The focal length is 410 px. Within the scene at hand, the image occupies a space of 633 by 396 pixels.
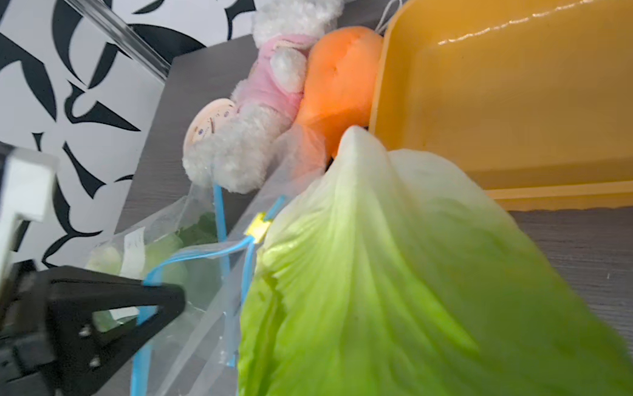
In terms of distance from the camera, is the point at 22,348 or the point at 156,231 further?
the point at 156,231

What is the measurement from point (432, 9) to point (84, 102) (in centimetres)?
67.1

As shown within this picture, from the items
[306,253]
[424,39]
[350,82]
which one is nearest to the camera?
[306,253]

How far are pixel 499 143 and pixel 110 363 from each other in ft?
1.336

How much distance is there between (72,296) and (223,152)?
0.304 m

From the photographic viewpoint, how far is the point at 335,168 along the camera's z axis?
0.423 feet

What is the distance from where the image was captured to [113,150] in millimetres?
849

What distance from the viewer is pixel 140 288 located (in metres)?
0.242

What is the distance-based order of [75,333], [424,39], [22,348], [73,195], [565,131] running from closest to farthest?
[22,348], [75,333], [565,131], [424,39], [73,195]

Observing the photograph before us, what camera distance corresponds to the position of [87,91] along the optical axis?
0.811 m

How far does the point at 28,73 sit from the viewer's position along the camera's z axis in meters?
0.721

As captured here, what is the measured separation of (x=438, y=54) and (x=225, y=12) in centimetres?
42.0

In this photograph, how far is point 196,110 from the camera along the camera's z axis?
0.782m

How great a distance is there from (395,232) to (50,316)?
0.197 meters

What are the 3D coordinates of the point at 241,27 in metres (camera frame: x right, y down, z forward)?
(-0.144, -0.290, 0.781)

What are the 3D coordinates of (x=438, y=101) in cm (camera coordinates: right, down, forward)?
(14.1, -10.2, 50.7)

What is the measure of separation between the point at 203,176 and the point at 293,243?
1.583 ft

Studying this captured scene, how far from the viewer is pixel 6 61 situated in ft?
2.278

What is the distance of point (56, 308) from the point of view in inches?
8.14

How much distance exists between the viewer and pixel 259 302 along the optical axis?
110 mm

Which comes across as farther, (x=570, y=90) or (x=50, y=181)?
(x=570, y=90)

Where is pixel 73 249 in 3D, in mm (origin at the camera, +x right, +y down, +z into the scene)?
(-490, 99, 778)
